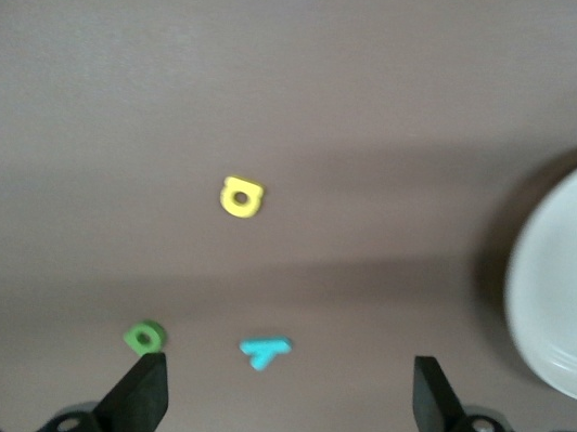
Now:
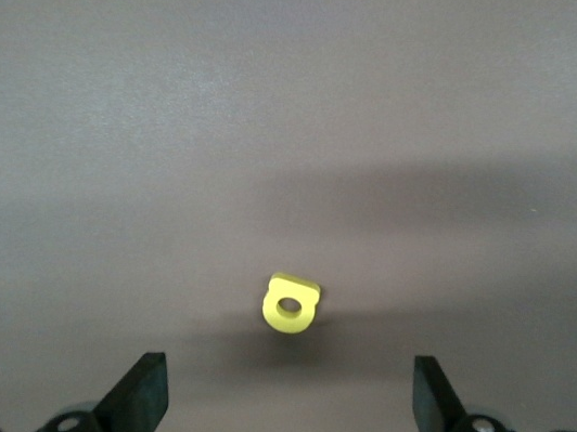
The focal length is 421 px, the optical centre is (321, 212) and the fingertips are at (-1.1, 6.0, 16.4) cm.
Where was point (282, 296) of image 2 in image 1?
[235, 190]
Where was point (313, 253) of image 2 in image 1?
[259, 162]
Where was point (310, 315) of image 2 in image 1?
[257, 205]
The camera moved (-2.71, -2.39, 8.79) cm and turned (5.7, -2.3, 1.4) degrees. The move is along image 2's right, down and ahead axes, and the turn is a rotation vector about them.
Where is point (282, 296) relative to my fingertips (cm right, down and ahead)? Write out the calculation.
Match in image 1: (235, 190)
Lens distortion: small
Corrected for the turn = (235, 190) rotated by (-5.7, 2.3, -1.4) degrees = (252, 234)
Parallax in y = 234 - 296 = -62 px
Pixels from centre = 234 - 212 = 22 px
Depth = (focal length · move down - pixels from centre · move ahead) / parallax = (421 · (-2.39) - 22 · 8.79) / (-62) = (-1006.19 - 193.38) / (-62) = -1199.57 / (-62) = 19.3 cm
Right of the camera = (x - centre x) · depth / focal length = (282 - 321) · 19.3 / 421 = -1.8 cm
Down from the camera = (y - centre y) · depth / focal length = (296 - 212) · 19.3 / 421 = 3.9 cm
Offset = (right, down, depth) - fingertips = (-1.8, 3.9, 19.3) - (-1.1, 6.0, 16.4) = (-0.7, -2.1, 2.9) cm
If I closed now, would that point be between the fingertips? no
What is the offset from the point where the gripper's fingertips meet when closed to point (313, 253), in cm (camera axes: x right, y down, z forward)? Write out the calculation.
Match in image 1: (259, 162)
Lens distortion: small
Corrected for the turn = (259, 162) rotated by (-5.7, 2.3, -1.4) degrees = (276, 206)
Parallax in y = 206 - 253 = -47 px
Pixels from centre = 206 - 212 = -6 px
Depth = (focal length · move down - pixels from centre · move ahead) / parallax = (421 · (-2.39) - (-6) · 8.79) / (-47) = (-1006.19 - (-52.74)) / (-47) = -953.45 / (-47) = 20.3 cm
Right of the camera = (x - centre x) · depth / focal length = (313 - 321) · 20.3 / 421 = -0.4 cm
Down from the camera = (y - centre y) · depth / focal length = (253 - 212) · 20.3 / 421 = 2.0 cm
Offset = (right, down, depth) - fingertips = (-0.4, 2.0, 20.3) - (-1.1, 6.0, 16.4) = (0.7, -4.0, 3.9) cm
If I closed now, would that point be between the fingertips? no
